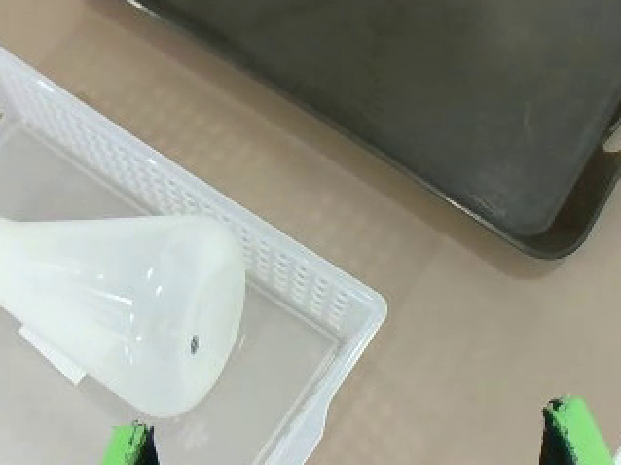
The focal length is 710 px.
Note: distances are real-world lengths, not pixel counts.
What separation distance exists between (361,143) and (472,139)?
0.081 m

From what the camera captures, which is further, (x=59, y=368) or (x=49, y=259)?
(x=59, y=368)

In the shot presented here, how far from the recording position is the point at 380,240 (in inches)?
16.70

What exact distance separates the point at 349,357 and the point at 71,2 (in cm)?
33.2

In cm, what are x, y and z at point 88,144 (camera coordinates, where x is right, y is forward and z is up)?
(-12.9, 39.7, 5.1)

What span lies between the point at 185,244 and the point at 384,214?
14.2 centimetres

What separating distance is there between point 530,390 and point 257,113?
0.241 m

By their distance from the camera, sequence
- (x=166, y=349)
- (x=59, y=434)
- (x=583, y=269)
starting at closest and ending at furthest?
(x=166, y=349) < (x=59, y=434) < (x=583, y=269)

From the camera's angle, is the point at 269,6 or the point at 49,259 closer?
the point at 49,259

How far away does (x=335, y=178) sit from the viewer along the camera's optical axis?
17.18 inches

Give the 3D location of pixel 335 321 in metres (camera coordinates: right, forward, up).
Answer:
(0.014, 0.380, -0.048)

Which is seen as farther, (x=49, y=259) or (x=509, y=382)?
(x=509, y=382)

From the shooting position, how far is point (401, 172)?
1.342ft

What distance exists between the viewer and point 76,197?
0.426m

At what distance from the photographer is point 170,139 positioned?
44.2cm

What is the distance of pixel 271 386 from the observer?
1.291ft

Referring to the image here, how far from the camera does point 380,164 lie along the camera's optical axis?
440 millimetres

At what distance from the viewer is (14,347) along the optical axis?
0.394 metres

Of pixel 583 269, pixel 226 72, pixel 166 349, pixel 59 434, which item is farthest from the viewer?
pixel 226 72

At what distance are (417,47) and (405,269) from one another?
0.508ft

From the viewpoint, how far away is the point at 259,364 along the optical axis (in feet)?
1.304

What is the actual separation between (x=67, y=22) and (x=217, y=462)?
31.8cm

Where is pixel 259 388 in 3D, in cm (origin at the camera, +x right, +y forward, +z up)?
(-2.9, 39.3, -8.8)
